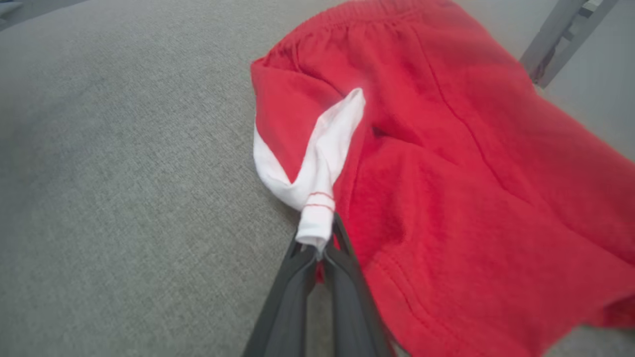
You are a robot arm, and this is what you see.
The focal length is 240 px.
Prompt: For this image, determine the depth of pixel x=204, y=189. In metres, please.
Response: Roughly 0.138 m from the viewpoint.

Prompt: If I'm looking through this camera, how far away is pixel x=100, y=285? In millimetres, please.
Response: That's 116 mm.

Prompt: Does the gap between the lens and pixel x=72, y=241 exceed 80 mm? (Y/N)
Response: Y.

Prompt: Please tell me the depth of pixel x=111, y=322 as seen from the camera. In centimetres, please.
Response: About 10.8 cm.

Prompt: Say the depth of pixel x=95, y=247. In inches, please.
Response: Close to 4.9 in.

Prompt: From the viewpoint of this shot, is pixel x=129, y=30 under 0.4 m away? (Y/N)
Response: Y.

